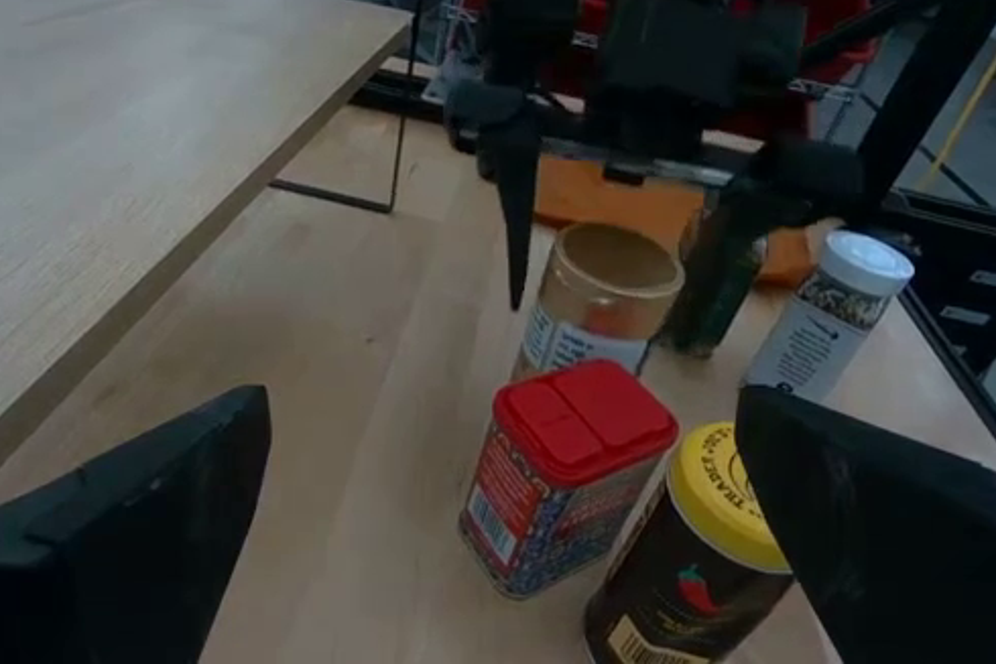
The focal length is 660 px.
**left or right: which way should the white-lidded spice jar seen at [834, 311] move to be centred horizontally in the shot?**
Left.

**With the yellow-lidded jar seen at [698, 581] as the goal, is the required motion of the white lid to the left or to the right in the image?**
Left.

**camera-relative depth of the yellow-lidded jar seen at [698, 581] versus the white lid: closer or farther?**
Closer.

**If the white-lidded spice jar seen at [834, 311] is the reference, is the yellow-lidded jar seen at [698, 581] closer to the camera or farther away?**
Closer.

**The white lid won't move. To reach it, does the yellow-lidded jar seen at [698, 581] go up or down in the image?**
Up.

